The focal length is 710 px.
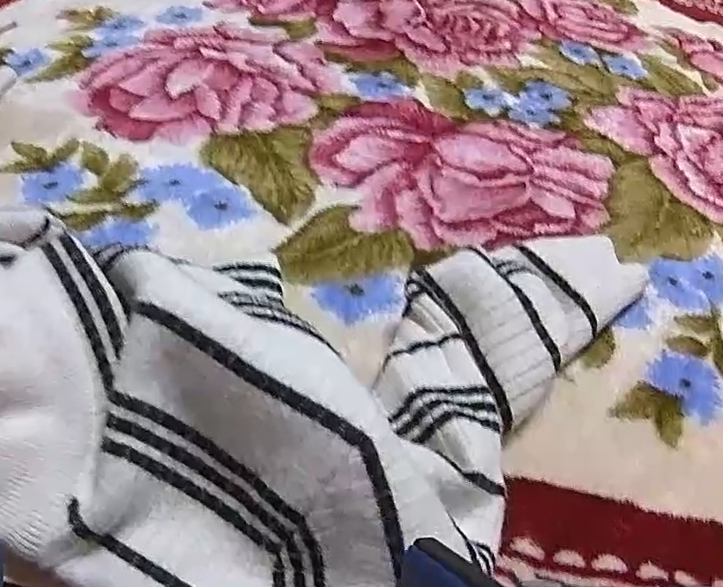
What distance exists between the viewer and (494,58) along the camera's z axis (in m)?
0.720

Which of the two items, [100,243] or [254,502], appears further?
[100,243]

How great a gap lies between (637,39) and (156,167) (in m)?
0.638

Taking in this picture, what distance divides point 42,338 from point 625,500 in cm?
29.5

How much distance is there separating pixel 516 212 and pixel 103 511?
1.207 ft

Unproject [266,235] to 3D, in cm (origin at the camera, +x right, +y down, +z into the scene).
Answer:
(-6.3, -3.9, 47.4)

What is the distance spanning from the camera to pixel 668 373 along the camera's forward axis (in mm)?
408

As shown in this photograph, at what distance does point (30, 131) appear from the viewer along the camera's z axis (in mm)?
574

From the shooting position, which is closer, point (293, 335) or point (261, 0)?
point (293, 335)

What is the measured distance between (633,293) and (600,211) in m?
0.108

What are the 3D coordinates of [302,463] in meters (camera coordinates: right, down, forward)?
(-0.021, 0.063, 0.261)

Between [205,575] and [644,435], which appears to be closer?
[205,575]

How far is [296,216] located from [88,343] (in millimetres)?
223

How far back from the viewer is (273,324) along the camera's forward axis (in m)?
0.286

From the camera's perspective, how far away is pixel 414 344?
37.0cm

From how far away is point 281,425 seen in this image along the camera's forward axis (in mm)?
264

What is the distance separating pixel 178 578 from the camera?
260 millimetres

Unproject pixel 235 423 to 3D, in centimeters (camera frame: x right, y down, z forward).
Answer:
(-4.9, 5.1, 27.1)

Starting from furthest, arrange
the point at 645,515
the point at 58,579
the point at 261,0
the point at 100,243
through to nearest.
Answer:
the point at 261,0, the point at 100,243, the point at 645,515, the point at 58,579

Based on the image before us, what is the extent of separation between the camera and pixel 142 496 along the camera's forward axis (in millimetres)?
268

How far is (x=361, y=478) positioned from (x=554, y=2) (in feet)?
2.720

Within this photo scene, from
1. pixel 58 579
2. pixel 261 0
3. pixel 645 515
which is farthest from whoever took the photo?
pixel 261 0

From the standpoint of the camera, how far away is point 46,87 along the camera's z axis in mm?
635
